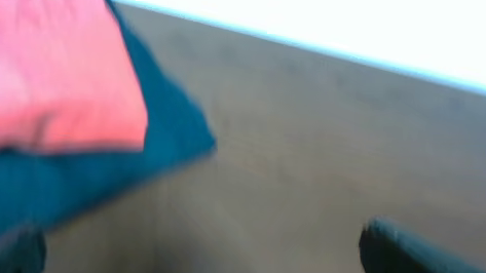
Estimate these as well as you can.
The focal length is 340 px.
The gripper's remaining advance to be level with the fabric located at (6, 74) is 13.6 cm.
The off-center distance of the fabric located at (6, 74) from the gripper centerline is 12.8 cm left.
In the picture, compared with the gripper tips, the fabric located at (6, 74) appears higher.
